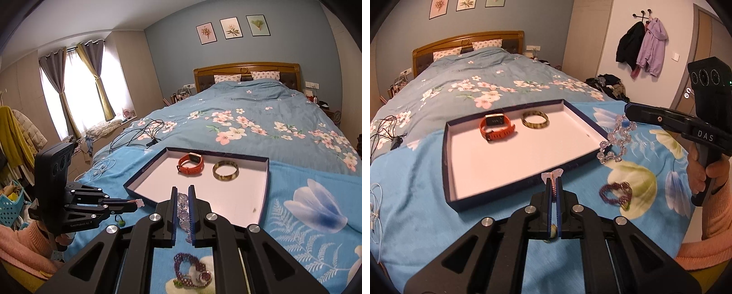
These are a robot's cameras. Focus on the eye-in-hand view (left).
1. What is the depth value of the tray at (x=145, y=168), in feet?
roughly 1.2 ft
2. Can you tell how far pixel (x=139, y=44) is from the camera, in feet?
roughly 6.9 ft
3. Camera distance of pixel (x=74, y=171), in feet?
roughly 5.4 ft
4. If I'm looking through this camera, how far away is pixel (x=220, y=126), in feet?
roughly 2.1 ft
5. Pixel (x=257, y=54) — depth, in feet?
roughly 4.7 ft
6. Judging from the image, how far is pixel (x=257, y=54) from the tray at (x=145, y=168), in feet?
roughly 7.4 ft
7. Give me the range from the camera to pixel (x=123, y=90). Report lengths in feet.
roughly 7.5 ft
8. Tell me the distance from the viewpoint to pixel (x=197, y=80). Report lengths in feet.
roughly 7.2 ft
